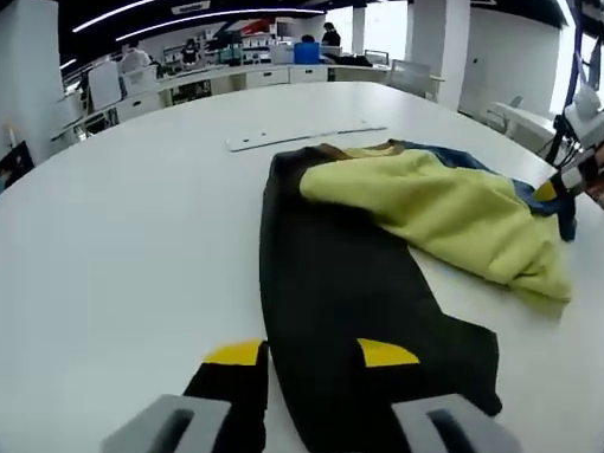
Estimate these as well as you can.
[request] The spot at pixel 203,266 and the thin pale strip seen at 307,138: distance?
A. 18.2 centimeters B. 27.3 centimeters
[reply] B. 27.3 centimeters
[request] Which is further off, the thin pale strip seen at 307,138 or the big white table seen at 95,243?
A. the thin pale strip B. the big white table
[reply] A. the thin pale strip
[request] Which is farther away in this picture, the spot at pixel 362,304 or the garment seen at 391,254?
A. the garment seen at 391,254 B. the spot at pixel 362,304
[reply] A. the garment seen at 391,254
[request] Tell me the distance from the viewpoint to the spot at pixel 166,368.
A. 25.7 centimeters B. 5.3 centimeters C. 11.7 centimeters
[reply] C. 11.7 centimeters
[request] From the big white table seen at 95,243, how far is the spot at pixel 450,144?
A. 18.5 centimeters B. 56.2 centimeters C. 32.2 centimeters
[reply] B. 56.2 centimeters
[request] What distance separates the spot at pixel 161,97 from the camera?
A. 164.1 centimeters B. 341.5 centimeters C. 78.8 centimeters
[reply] A. 164.1 centimeters
